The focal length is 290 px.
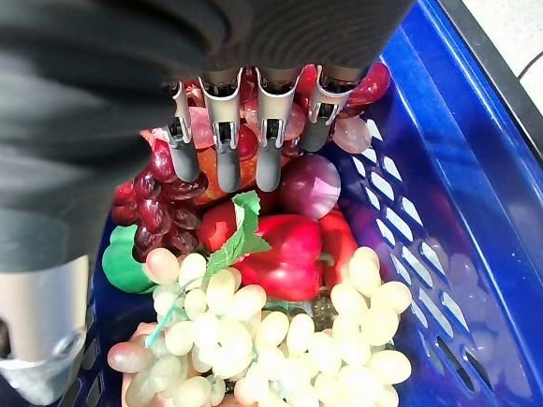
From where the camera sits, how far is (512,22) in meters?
0.638

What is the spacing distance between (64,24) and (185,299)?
206 mm

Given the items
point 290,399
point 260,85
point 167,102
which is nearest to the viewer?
point 167,102

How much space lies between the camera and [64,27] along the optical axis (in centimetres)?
3.7

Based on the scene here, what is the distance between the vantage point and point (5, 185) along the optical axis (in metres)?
0.042

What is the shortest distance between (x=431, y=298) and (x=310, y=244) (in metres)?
0.086

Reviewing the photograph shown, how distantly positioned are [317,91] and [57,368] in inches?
4.82

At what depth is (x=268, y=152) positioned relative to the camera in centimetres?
16.7

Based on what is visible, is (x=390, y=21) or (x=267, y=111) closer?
(x=390, y=21)

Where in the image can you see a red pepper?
(290, 258)

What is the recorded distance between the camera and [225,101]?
0.387 feet

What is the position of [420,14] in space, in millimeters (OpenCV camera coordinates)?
(76, -96, 166)

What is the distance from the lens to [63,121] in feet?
0.135

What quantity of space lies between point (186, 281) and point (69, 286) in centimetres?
17.1

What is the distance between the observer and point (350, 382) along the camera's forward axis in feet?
0.674

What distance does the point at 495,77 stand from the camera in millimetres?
150

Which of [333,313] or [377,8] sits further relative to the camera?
[333,313]

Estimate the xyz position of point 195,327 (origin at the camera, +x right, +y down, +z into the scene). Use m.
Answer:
(-0.055, 0.090, 0.206)
